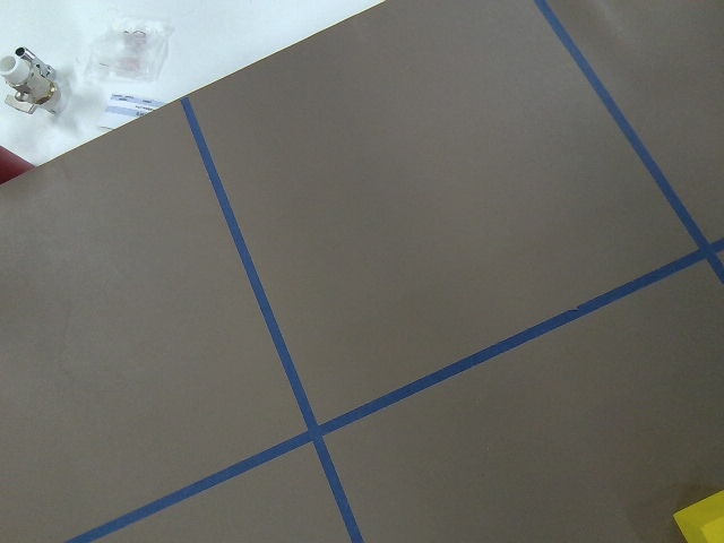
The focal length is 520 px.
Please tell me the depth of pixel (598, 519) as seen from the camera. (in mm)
Approximately 447 mm.
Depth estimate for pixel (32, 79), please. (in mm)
Approximately 685 mm.
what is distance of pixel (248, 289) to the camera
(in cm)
Approximately 53.5 cm.
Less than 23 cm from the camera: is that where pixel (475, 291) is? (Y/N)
N.
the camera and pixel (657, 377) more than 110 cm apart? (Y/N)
N.
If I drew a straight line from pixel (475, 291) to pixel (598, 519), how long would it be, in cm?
Approximately 22.2 cm.
